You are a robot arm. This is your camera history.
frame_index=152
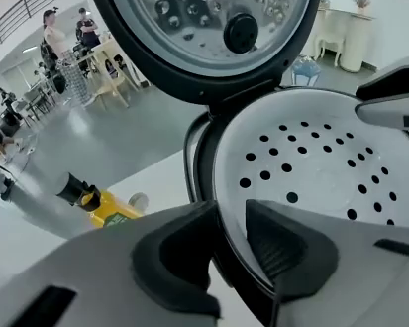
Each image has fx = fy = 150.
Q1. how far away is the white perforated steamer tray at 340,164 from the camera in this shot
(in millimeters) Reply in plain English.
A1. 129 millimetres from the camera.

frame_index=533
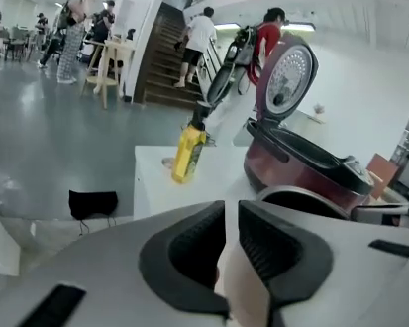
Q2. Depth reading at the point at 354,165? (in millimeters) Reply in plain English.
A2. The depth is 220 millimetres.

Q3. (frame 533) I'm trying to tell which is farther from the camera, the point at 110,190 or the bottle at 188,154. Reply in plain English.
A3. Looks like the point at 110,190.

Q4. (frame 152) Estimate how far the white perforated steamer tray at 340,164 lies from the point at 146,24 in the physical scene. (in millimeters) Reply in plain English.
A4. Just about 235 millimetres.

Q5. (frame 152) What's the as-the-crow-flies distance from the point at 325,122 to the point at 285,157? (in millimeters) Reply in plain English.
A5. Looks like 76 millimetres.

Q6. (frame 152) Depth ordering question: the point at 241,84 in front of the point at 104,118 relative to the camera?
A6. yep

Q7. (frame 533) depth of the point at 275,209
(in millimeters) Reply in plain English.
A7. About 92 millimetres.

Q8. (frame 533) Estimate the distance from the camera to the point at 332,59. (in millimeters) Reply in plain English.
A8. It's 1630 millimetres away.

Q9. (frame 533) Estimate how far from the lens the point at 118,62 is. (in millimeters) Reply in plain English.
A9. 1685 millimetres or so.

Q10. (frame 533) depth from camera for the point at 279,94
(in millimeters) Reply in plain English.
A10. It's 403 millimetres away.

